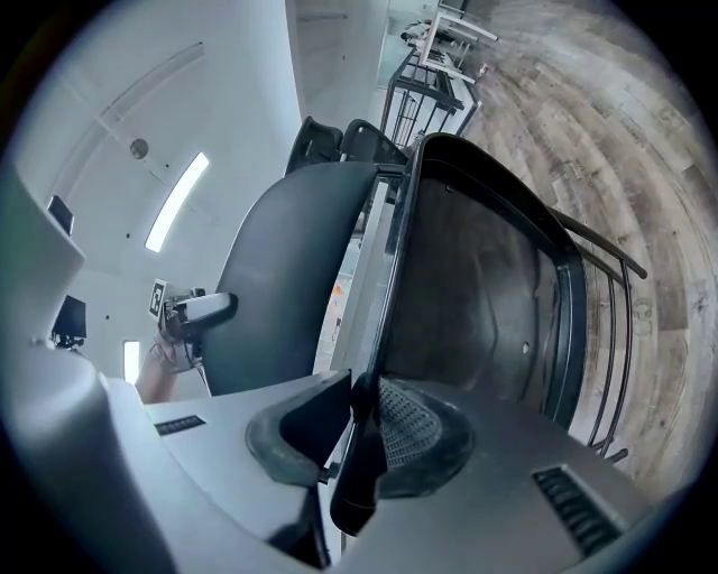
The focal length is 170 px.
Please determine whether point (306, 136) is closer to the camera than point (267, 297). No.
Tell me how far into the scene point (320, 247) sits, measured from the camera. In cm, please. 19.1 centimeters.
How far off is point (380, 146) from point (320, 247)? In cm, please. 70.9 centimeters.
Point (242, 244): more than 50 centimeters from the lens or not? No.
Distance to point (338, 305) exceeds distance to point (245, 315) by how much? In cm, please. 35.5 centimeters.
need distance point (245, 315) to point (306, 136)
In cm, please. 59.0 centimeters.
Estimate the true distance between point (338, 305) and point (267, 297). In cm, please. 36.1 centimeters.
